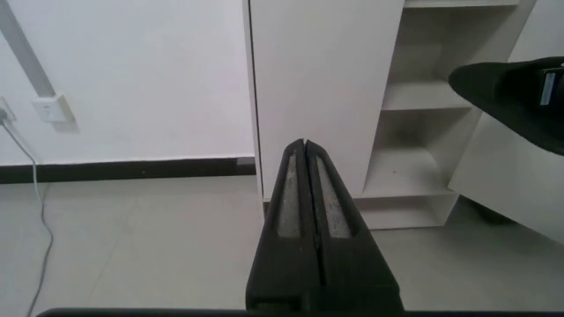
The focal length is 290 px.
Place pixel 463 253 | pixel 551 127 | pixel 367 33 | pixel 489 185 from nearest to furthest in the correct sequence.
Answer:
pixel 551 127
pixel 367 33
pixel 489 185
pixel 463 253

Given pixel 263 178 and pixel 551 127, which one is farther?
pixel 263 178

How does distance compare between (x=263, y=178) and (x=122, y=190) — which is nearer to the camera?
(x=263, y=178)

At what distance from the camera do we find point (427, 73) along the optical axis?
65.3 cm

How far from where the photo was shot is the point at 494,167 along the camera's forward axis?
0.51 m

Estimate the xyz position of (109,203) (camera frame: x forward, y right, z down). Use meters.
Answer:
(0.734, -0.436, 0.107)

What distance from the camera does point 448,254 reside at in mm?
647

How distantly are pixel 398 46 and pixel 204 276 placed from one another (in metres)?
0.65

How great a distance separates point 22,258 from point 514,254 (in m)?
1.10

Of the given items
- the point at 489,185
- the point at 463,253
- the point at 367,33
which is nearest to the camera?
the point at 367,33

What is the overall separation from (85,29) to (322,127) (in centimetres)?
52.6

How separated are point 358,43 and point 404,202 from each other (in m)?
0.46

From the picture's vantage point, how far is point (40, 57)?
61.0 cm

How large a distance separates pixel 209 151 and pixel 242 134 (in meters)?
0.10

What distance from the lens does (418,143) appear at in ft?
2.32

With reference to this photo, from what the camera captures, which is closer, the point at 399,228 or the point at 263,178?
the point at 263,178

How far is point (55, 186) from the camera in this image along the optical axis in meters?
0.78

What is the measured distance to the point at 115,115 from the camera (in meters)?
0.69

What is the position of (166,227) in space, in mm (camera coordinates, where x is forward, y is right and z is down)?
(687, -270, 157)

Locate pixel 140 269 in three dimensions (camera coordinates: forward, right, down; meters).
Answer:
(0.611, -0.297, 0.229)

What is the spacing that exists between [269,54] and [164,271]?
1.609ft

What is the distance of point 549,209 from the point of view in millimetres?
461

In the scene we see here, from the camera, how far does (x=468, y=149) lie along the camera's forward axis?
1.743ft
